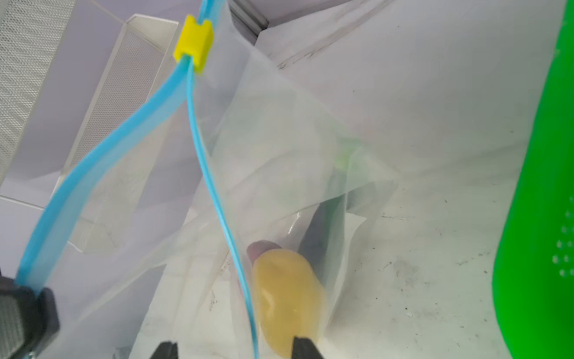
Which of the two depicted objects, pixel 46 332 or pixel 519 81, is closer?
pixel 46 332

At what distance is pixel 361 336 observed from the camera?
0.287m

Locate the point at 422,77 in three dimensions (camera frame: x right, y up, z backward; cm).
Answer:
(13.7, 10.0, -34.4)

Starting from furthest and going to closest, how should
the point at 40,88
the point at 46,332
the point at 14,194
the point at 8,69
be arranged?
1. the point at 14,194
2. the point at 40,88
3. the point at 8,69
4. the point at 46,332

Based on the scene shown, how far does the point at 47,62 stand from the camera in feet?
1.035

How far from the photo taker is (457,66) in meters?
0.324

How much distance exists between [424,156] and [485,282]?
0.371ft

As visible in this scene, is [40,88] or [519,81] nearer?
[519,81]

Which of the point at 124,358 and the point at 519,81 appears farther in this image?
the point at 124,358

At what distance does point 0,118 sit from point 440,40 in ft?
1.627

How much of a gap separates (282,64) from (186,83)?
44.7 centimetres

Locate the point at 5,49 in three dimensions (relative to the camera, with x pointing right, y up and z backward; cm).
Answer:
(-30.6, 13.4, -26.9)

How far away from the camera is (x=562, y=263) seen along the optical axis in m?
0.170

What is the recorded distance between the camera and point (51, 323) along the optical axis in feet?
0.259

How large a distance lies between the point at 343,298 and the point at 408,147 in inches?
6.22

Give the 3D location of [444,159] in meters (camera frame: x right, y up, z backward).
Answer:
(0.139, 0.016, -0.300)

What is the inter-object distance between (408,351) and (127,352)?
554 mm

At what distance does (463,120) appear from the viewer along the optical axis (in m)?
0.303

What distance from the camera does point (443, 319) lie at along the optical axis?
0.841 feet

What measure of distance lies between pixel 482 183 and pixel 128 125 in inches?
11.01

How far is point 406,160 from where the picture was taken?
1.056 feet

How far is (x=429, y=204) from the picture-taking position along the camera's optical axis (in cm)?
29.3

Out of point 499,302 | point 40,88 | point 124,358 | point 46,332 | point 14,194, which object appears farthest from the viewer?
point 124,358
